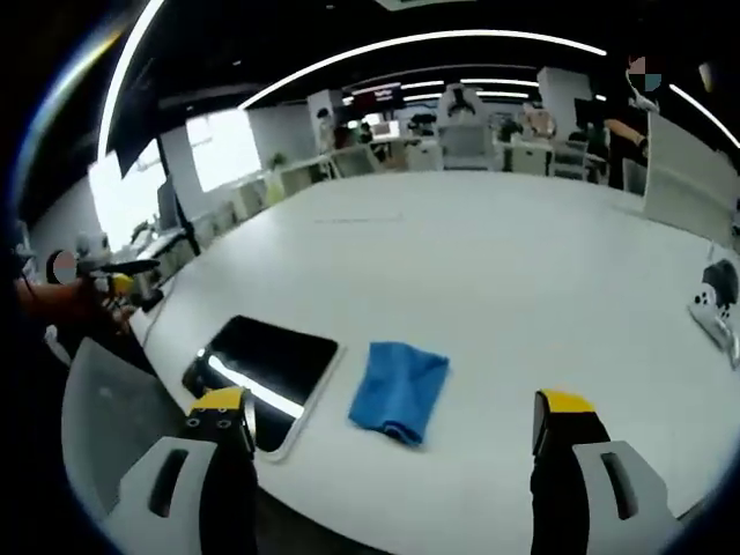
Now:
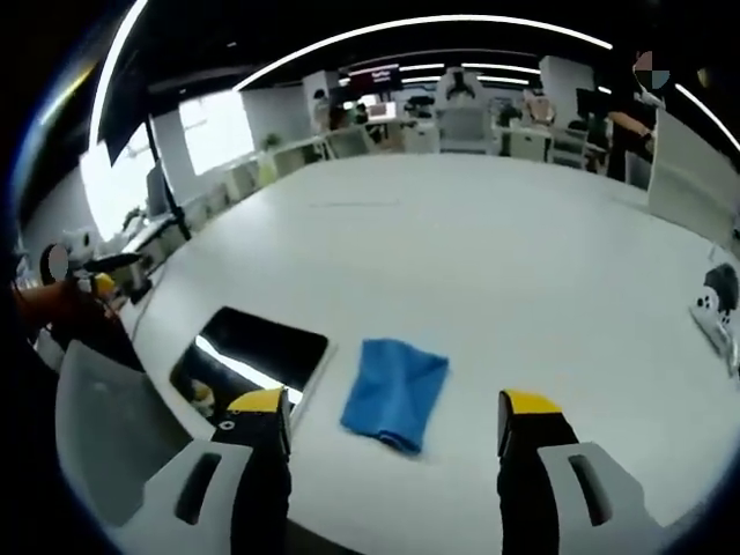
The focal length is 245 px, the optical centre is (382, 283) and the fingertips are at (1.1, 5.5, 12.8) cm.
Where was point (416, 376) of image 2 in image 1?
[419, 374]
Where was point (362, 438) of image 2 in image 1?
[369, 433]
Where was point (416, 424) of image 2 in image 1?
[419, 417]
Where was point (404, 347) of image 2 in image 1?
[408, 349]
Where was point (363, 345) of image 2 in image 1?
[370, 347]
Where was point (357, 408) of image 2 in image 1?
[364, 404]
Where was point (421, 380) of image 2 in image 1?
[424, 378]
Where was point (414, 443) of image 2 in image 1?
[416, 433]
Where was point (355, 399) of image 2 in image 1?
[362, 396]
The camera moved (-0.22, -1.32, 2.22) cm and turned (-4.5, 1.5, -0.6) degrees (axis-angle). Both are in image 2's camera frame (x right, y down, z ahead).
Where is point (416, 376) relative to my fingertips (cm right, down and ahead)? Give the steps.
Match in image 1: (419, 374)
Lens distortion: small
With the camera's turn undone = (419, 374) rotated by (4.5, -1.5, 0.6) degrees = (411, 353)
Parallax in y = 353 - 376 = -23 px
Pixels from centre = 353 - 283 = 70 px
Depth = (focal length × move down - pixels from centre × move ahead) / parallax = (245 × (-1.32) - 70 × 2.22) / (-23) = (-323.4 - 155.4) / (-23) = -478.8 / (-23) = 20.8 cm
Right of the camera ≈ 3.1 cm
Down from the camera ≈ 8.4 cm
Offset = (right, down, depth) - fingertips = (3.1, 8.4, 20.8) - (1.1, 5.5, 12.8) = (2.0, 2.9, 8.0) cm
Between the fingers? no
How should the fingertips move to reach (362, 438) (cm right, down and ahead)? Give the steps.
Match in image 1: (369, 433)
Lens distortion: too large to triangulate
Depth ≈ 17.5 cm
Right of the camera ≈ -1.6 cm
Down from the camera ≈ 13.1 cm
Offset = (right, down, depth) - fingertips = (-1.6, 13.1, 17.5) - (1.1, 5.5, 12.8) = (-2.7, 7.6, 4.7) cm
Between the fingers? no
